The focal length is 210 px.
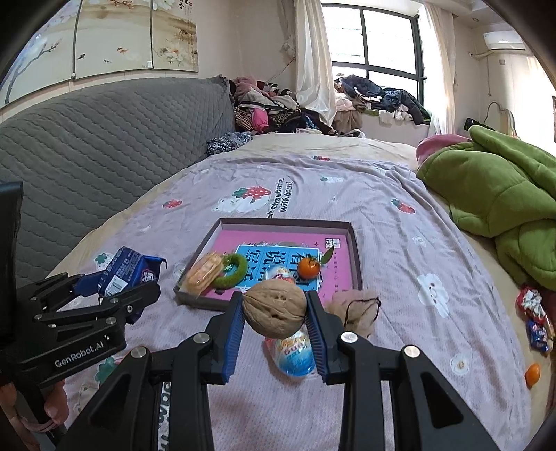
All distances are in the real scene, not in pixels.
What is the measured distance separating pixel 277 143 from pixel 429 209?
1.038 meters

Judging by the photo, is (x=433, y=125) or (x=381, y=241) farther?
(x=433, y=125)

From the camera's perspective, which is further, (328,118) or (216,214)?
(328,118)

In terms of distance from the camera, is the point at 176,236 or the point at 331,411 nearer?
the point at 331,411

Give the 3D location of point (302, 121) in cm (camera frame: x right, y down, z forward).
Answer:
(24.1, -110.9, 172.2)

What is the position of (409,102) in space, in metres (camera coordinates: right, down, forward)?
(1.690, -1.777, 1.859)

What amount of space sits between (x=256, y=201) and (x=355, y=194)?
291mm

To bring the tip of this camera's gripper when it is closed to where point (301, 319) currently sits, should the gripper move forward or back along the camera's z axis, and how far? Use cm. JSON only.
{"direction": "back", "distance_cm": 2.6}

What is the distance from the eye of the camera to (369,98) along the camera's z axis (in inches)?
81.90

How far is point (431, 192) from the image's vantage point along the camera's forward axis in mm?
597

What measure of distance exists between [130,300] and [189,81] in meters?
1.608

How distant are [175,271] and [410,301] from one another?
43.3cm

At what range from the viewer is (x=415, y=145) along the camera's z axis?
2157mm

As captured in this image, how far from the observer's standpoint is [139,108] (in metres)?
0.700

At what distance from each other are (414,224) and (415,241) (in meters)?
0.071

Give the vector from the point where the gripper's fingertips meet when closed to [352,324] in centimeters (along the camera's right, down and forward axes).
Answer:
(9.1, 6.3, 10.4)

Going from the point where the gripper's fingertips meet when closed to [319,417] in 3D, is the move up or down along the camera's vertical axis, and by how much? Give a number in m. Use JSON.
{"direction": "down", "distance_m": 0.160}

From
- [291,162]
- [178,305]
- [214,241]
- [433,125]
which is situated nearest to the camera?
[178,305]

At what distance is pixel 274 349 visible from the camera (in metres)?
0.228

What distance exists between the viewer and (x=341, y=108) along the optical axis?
6.773ft

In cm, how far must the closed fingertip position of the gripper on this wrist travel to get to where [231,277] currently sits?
24.0

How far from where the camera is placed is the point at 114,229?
54.2cm

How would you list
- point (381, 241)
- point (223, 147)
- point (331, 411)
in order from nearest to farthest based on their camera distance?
point (331, 411) < point (381, 241) < point (223, 147)

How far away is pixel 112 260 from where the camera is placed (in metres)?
0.155

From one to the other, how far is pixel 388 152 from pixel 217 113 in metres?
1.193

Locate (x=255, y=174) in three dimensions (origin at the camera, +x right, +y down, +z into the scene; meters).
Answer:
(-0.074, -0.252, 0.758)

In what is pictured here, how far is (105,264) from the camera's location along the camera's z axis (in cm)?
40.8
